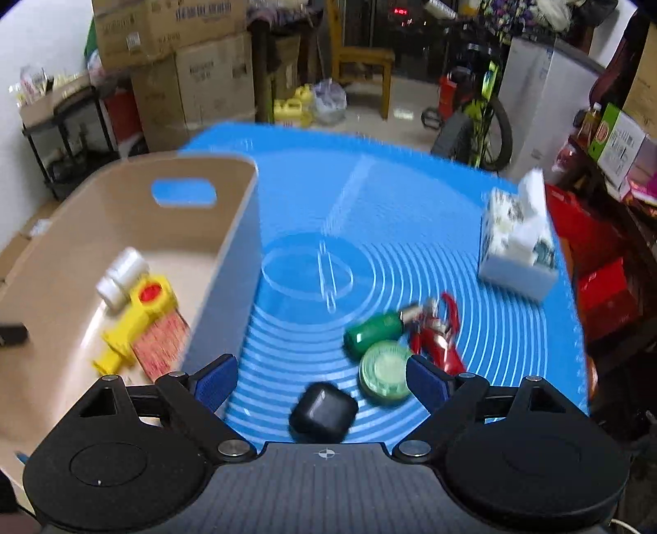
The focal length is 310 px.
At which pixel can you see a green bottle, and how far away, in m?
(373, 335), 0.257 m

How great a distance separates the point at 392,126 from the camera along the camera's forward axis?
1.667m

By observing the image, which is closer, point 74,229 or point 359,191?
point 74,229

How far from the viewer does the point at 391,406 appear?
0.787 ft

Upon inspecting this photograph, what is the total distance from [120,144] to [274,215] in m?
0.923

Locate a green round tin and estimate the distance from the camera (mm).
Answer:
[386,376], 238 mm

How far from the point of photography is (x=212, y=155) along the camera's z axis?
255mm

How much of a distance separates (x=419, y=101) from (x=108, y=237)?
8.244ft

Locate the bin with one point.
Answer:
(230, 229)

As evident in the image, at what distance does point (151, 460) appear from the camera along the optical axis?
47 millimetres

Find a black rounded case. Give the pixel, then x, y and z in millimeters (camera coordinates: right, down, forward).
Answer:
[322,410], at (-3, 90, 214)

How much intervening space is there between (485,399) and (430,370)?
0.027 m

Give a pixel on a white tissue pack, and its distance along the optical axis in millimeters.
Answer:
[517, 250], 285 millimeters

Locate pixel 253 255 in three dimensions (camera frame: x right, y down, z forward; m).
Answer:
(-0.063, -0.028, 0.259)

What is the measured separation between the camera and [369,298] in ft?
1.009

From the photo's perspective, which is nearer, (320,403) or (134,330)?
(320,403)

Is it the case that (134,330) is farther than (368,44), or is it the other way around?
(368,44)

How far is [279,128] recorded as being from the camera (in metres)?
0.557

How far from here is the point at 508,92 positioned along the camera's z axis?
1.195m

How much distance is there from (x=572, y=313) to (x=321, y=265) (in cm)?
32.6

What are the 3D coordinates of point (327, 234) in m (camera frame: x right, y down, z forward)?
(0.002, -0.064, 0.363)

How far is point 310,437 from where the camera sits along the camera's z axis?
210mm
